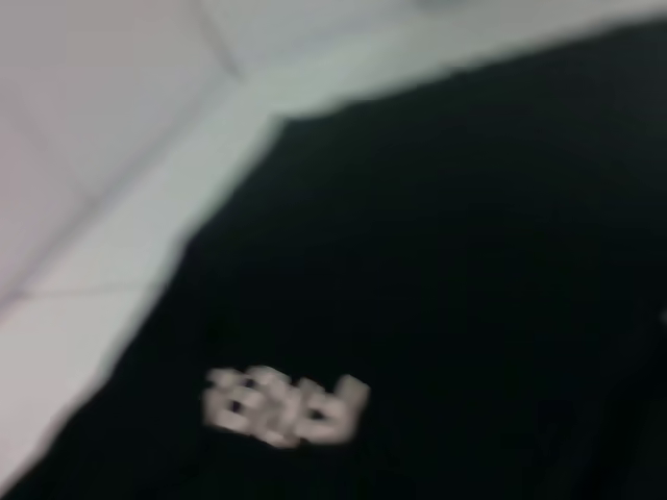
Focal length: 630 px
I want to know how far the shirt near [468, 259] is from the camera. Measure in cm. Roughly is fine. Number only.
45

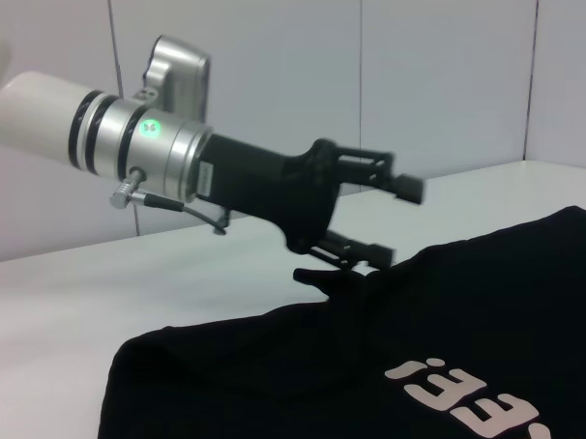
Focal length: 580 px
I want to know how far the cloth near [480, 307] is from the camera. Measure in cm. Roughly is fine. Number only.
55

